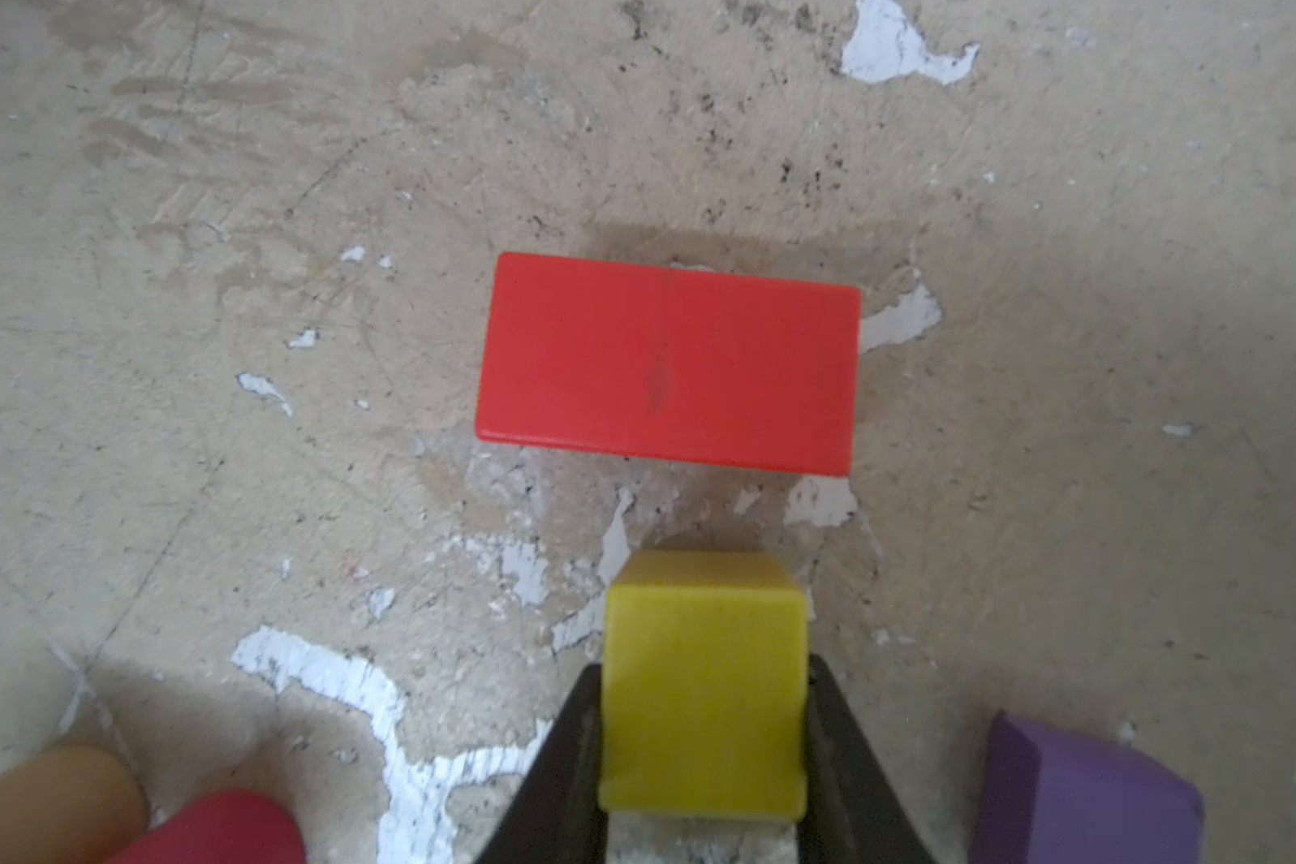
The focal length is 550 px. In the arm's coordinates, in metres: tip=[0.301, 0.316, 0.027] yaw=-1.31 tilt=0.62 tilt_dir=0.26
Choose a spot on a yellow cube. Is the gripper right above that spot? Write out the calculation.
Yellow cube: at (703, 633)
Spot straight below the gripper: (686, 696)
Error right in the image: about 0.002 m
Error up in the image: about 0.013 m
Image right, in the arm's axes = (cos(yaw), sin(yaw)) = (cos(-1.31), sin(-1.31)) = (0.258, -0.966)
Image up, in the arm's axes = (-sin(yaw), cos(yaw)) = (0.966, 0.258)
Move = error right * image right + error up * image up = 0.002 * (0.258, -0.966) + 0.013 * (0.966, 0.258) = (0.013, 0.001) m
Goal = tip + move = (0.301, 0.316) + (0.013, 0.001) = (0.314, 0.317) m
Length of the move = sqrt(0.013^2 + 0.001^2) = 0.013 m
Lined up (within 0.02 m)? 0.013 < 0.02, so yes
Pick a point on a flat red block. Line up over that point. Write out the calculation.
Flat red block: at (670, 363)
Spot straight below the gripper: (686, 696)
Error right in the image: about -0.002 m
Error up in the image: about 0.051 m
Image right, in the arm's axes = (cos(yaw), sin(yaw)) = (cos(-1.31), sin(-1.31)) = (0.258, -0.966)
Image up, in the arm's axes = (-sin(yaw), cos(yaw)) = (0.966, 0.258)
Move = error right * image right + error up * image up = -0.002 * (0.258, -0.966) + 0.051 * (0.966, 0.258) = (0.049, 0.015) m
Goal = tip + move = (0.301, 0.316) + (0.049, 0.015) = (0.350, 0.331) m
Length of the move = sqrt(0.049^2 + 0.015^2) = 0.051 m
Lined up before moving (within 0.02 m)? 0.051 >= 0.02, so no
